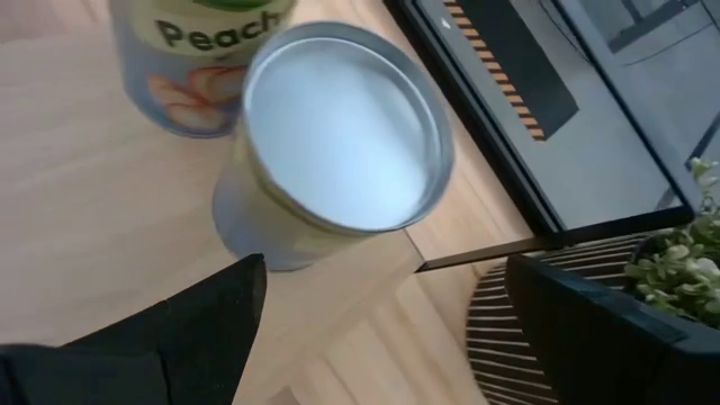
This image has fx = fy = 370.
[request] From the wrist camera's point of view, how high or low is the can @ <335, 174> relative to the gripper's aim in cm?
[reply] 2.8 cm up.
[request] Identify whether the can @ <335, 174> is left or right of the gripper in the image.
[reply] Left.
